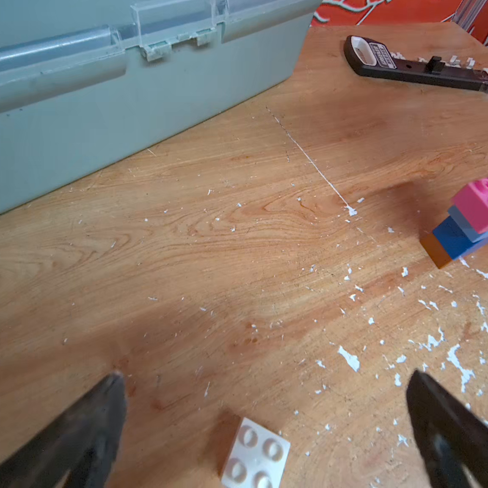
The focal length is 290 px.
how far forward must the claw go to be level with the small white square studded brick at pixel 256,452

Approx. 3.1 cm.

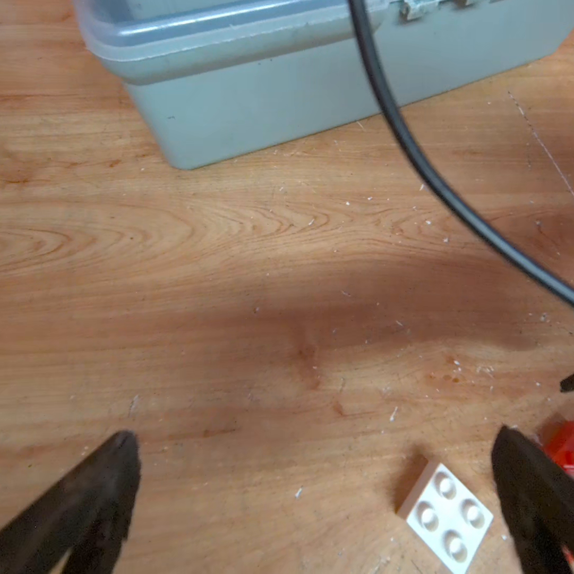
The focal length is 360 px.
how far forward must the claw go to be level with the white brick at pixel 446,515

Approx. 3.8 cm.

